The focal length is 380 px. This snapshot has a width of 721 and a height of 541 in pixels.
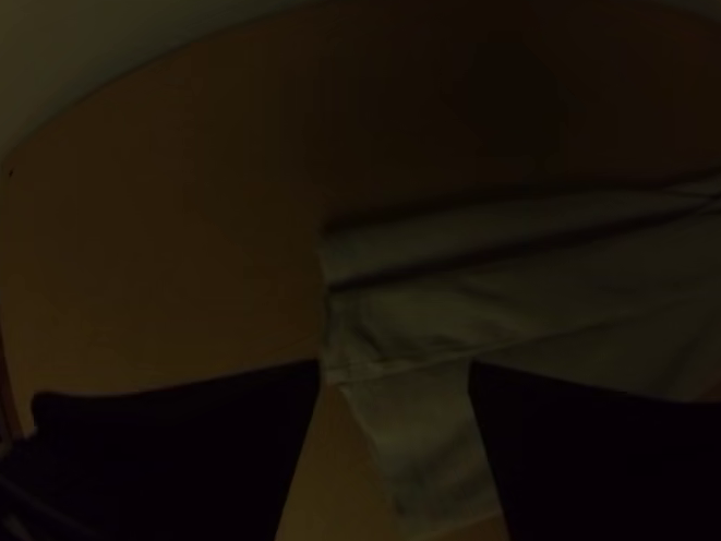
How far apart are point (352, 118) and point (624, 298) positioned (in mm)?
211

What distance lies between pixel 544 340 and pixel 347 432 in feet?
0.405

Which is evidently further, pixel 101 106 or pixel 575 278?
pixel 101 106

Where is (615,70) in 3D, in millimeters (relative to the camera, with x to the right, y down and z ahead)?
(220, -180, 241)

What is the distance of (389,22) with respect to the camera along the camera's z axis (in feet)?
0.810

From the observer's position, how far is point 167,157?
0.229 m

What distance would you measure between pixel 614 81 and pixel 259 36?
0.975ft

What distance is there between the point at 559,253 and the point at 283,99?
20.4cm

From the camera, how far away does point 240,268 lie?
0.215 meters

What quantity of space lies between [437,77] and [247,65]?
0.458 feet

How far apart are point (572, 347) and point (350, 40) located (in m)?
0.259

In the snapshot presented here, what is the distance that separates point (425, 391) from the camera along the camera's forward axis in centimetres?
19.3

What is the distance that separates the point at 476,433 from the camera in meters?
0.189

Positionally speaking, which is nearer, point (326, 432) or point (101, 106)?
point (326, 432)

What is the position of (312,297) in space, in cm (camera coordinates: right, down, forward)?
(-2.7, 1.5, 21.2)

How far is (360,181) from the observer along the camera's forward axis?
0.223m

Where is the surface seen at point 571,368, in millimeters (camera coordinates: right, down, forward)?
(122, 58, 191)

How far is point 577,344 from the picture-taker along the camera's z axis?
19.3 centimetres

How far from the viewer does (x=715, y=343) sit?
18.7 centimetres

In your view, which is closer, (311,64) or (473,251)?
(473,251)

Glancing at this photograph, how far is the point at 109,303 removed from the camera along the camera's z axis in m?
0.213
